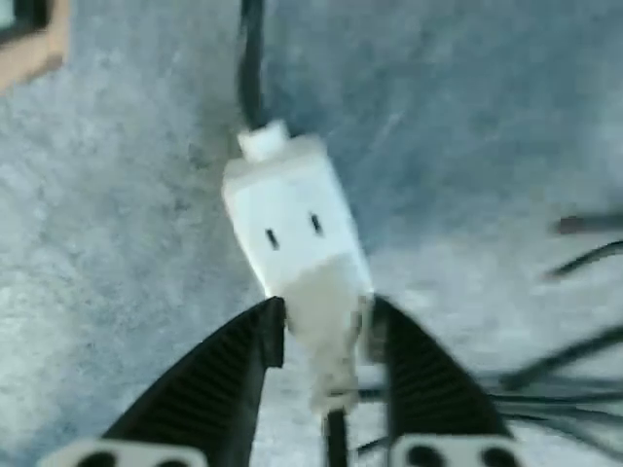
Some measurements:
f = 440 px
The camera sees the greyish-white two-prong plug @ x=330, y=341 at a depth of 0.129 m.
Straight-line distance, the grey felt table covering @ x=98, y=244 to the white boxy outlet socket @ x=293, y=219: 0.063 m.
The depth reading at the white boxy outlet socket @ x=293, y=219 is 0.127 m.
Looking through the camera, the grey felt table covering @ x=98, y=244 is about 0.138 m away.
